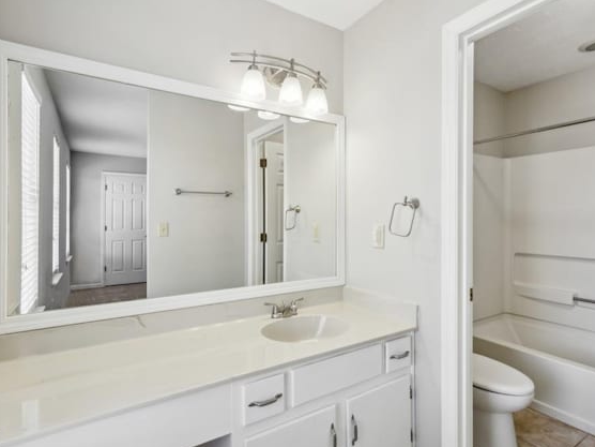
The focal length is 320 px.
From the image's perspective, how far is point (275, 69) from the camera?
1699 millimetres

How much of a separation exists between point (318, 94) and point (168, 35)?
0.77 metres

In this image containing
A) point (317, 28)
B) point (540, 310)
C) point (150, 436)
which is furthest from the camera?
point (540, 310)

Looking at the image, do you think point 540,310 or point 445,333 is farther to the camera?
point 540,310

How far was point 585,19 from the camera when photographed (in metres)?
1.80

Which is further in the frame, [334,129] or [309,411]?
[334,129]

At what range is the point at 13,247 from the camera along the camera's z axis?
3.76 ft

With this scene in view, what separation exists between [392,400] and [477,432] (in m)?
0.69

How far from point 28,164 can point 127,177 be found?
13.0 inches

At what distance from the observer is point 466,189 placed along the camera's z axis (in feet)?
4.50

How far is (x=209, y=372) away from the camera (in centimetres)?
107

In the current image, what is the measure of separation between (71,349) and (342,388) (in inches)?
41.9

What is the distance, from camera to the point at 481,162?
2.61 m

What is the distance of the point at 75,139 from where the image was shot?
4.54 ft

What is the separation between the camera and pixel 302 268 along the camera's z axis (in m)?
1.89

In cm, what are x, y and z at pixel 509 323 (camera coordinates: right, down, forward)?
(181, 85, 272)

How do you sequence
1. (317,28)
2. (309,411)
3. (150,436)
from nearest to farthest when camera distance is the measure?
(150,436), (309,411), (317,28)

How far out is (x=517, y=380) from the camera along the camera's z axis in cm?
168

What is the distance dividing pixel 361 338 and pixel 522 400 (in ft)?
3.07

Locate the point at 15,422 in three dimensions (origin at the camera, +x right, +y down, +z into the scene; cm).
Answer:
(-71, 50, 82)

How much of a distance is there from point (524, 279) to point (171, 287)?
277 cm

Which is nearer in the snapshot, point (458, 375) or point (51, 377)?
point (51, 377)

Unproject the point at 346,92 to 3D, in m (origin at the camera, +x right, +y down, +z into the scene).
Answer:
(0.30, -0.79, 1.96)
